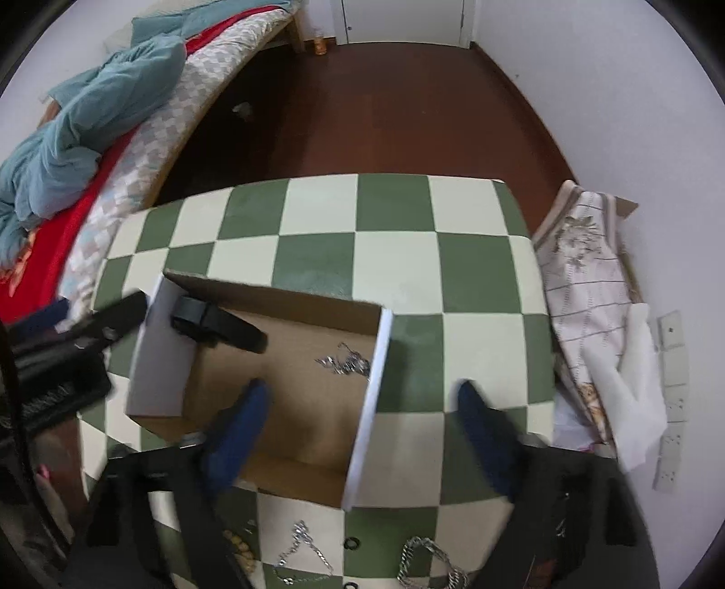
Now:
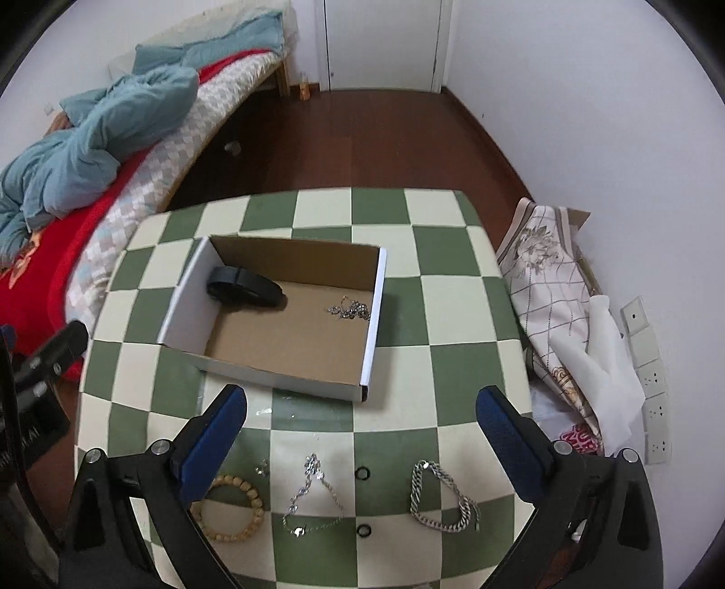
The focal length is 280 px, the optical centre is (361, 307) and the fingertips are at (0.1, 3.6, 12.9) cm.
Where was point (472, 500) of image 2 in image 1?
[462, 570]
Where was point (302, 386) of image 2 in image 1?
[281, 479]
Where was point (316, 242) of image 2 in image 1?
[301, 293]
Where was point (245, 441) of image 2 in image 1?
[233, 500]
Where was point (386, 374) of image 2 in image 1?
[386, 446]
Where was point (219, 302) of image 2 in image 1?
[190, 339]
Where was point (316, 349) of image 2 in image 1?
[304, 412]
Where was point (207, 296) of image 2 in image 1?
[175, 333]
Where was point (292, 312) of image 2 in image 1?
[277, 359]
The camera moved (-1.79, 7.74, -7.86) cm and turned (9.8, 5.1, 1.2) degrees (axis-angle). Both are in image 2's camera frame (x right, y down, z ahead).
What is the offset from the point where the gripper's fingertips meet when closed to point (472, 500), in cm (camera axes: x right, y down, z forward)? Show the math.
In image 1: (462, 570)
Lens distortion: too large to triangulate
Estimated depth ≈ 19.6 cm
Right of the camera ≈ 10.1 cm
Down from the camera ≈ 17.6 cm
From the fingertips = (right, down, depth) − fingertips = (10.1, 17.6, 19.6) − (0.1, 3.6, 12.9) = (10.0, 14.0, 6.7) cm
Would the fingertips close on that exact spot? no
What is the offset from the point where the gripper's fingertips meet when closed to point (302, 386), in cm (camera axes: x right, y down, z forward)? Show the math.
In image 1: (281, 479)
Lens distortion: too large to triangulate
Estimated depth ≈ 20.8 cm
Right of the camera ≈ -4.5 cm
Down from the camera ≈ 6.1 cm
From the fingertips = (right, down, depth) − fingertips = (-4.5, 6.1, 20.8) − (0.1, 3.6, 12.9) = (-4.6, 2.5, 7.9) cm
Would the fingertips close on that exact spot? no
